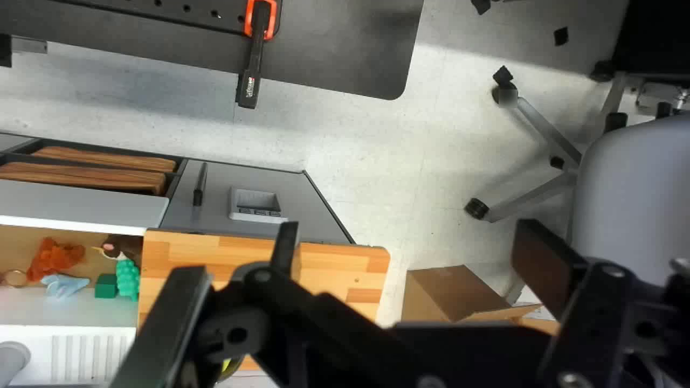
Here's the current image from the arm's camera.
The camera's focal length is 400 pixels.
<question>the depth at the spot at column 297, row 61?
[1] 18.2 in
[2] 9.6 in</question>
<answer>1</answer>
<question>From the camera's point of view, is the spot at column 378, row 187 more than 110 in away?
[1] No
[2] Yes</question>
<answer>1</answer>
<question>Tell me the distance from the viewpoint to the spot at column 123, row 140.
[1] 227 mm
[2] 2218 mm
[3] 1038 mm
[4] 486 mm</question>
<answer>3</answer>
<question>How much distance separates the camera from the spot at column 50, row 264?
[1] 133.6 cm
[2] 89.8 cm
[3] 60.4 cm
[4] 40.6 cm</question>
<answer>3</answer>
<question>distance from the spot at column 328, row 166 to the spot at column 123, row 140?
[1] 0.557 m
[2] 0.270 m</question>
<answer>1</answer>
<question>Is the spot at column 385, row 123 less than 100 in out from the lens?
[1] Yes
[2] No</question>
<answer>1</answer>
